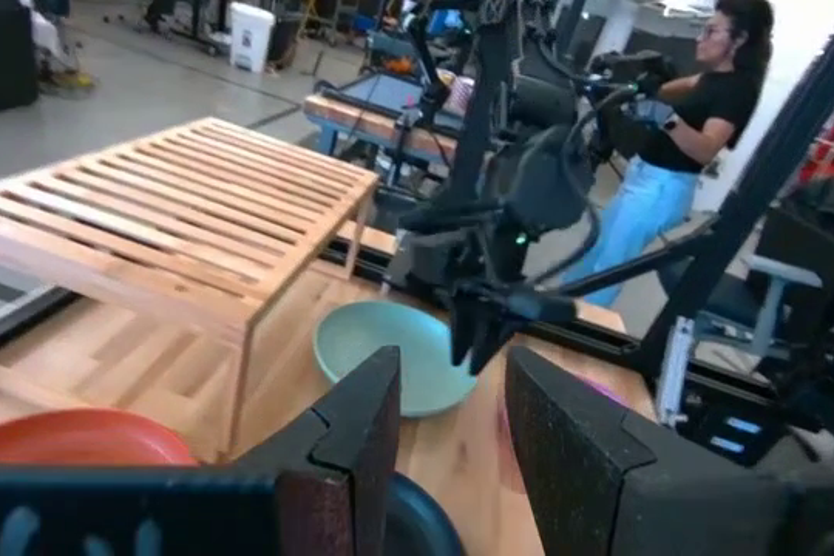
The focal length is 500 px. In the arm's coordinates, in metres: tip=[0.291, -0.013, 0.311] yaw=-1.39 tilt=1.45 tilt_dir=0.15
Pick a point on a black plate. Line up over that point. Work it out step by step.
Black plate: pixel (413, 504)
Going straight down, the gripper lands: below the image
Gap right in the image ≈ 0.071 m
Gap up in the image ≈ 0.212 m
Image right, in the arm's axes = (cos(yaw), sin(yaw)) = (cos(-1.39), sin(-1.39)) = (0.180, -0.984)
Image up, in the arm's axes = (-sin(yaw), cos(yaw)) = (0.984, 0.180)
Move = gap right × image right + gap up × image up = 0.071 × (0.180, -0.984) + 0.212 × (0.984, 0.180) = (0.221, -0.032) m
Goal = tip + move = (0.291, -0.013) + (0.221, -0.032) = (0.512, -0.045) m
Length of the move = √(0.221² + (-0.032)²) = 0.223 m
Lined up before moving (within 0.02 m)? 0.223 ≥ 0.02, so no
